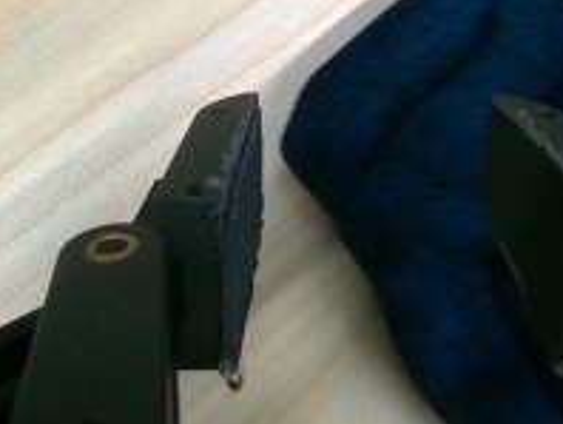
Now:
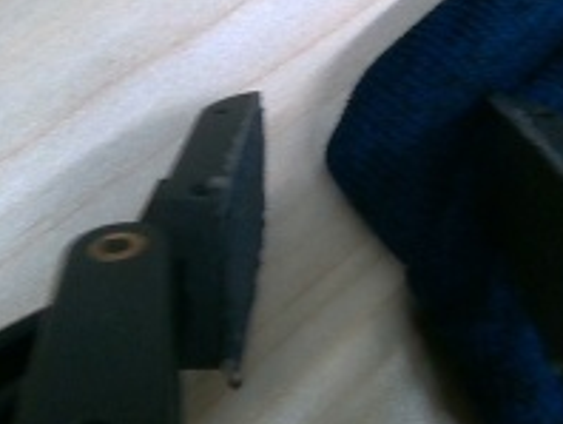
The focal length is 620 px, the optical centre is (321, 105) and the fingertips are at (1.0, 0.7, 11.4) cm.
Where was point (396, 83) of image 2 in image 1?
[331, 89]
